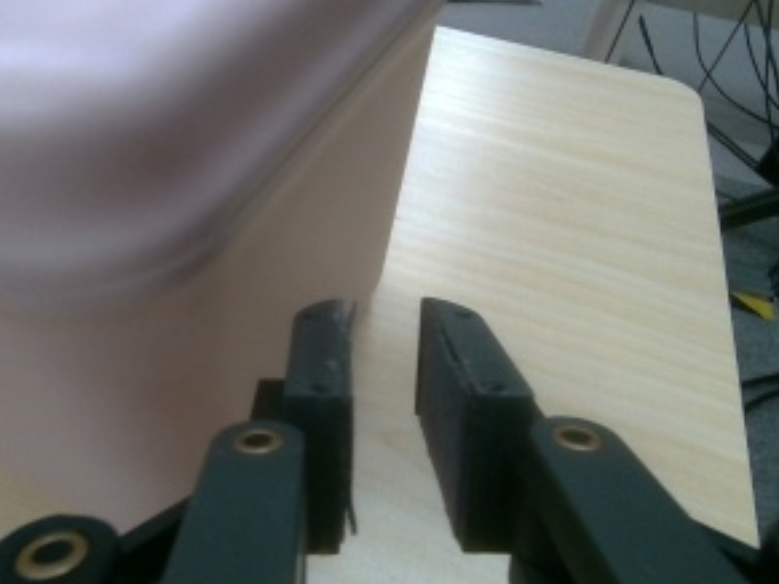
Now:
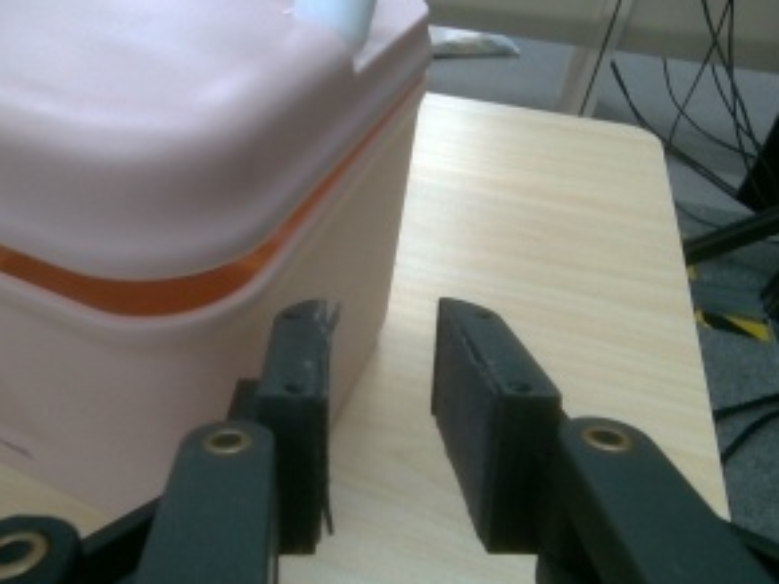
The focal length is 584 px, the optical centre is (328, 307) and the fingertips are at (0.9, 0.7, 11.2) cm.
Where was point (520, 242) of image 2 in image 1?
[541, 202]
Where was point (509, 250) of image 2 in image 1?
[528, 210]
